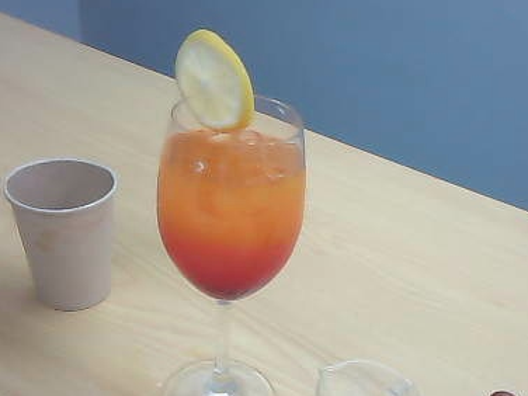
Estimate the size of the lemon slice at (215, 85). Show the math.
Actual size ≈ 5.2 cm
Endpoints: (189, 33), (237, 128)
Apparent size = √((237 - 189)² + (128 - 33)²) = 106 px
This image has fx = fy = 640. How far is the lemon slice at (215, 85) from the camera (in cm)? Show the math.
Depth = focal length · actual size / apparent size = 640 · 5.2 / 106 = 31.4 cm
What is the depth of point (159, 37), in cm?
154.5
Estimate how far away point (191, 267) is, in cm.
32.7
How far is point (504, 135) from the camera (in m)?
1.198
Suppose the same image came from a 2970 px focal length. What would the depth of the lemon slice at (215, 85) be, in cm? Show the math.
Depth = focal length · actual size / apparent size = 2970 · 5.2 / 106 = 145.7 cm
